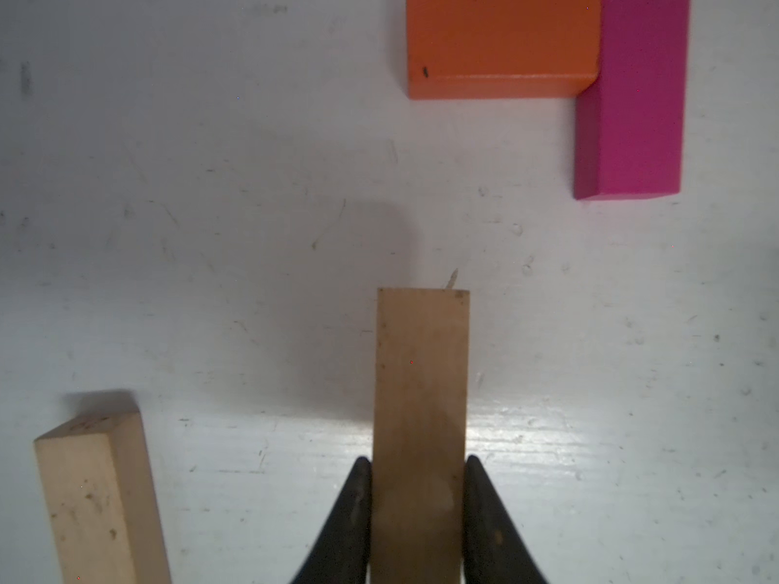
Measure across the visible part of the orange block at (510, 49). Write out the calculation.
Actual span ≈ 5.9 cm
Opposite edges: (407, 49), (599, 49)
Span in the image = 599 - 407 = 192 px
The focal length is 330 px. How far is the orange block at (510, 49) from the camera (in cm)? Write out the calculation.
Depth = focal length × actual span / span in the image = 330 × 5.9 / 192 = 10.1 cm
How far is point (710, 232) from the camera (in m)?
0.122
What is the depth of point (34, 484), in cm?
12.4
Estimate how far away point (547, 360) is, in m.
0.126
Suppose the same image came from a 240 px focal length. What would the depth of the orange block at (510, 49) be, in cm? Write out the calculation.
Depth = focal length × actual span / span in the image = 240 × 5.9 / 192 = 7.4 cm
